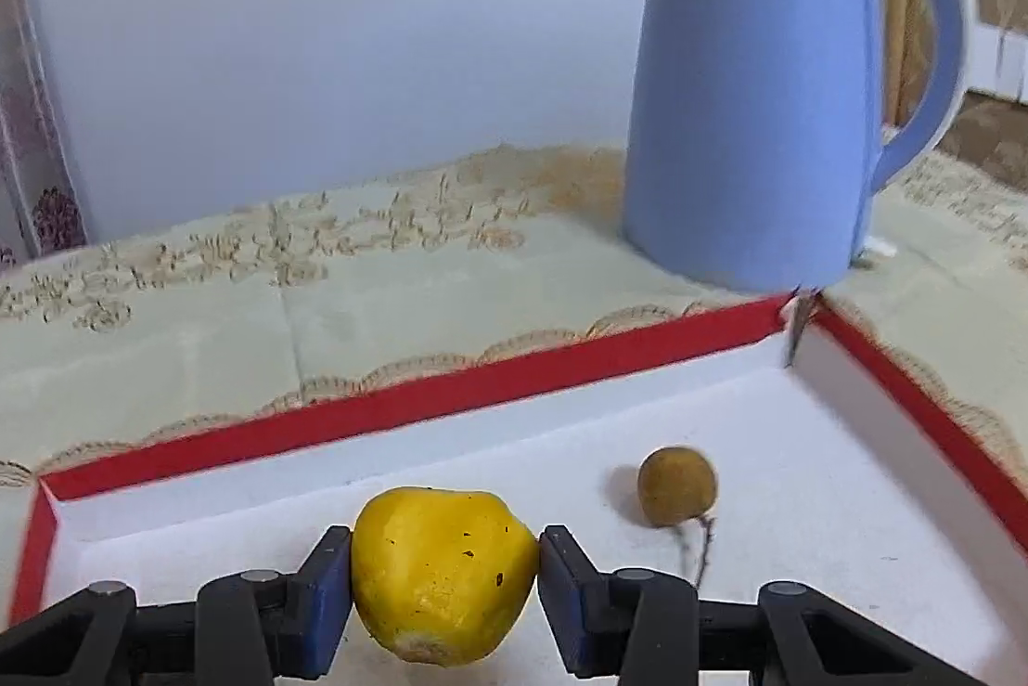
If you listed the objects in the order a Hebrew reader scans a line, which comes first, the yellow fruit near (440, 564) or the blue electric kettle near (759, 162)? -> the blue electric kettle
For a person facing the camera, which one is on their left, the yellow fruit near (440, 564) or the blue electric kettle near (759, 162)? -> the blue electric kettle
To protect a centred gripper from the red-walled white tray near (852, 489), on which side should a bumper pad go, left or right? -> right
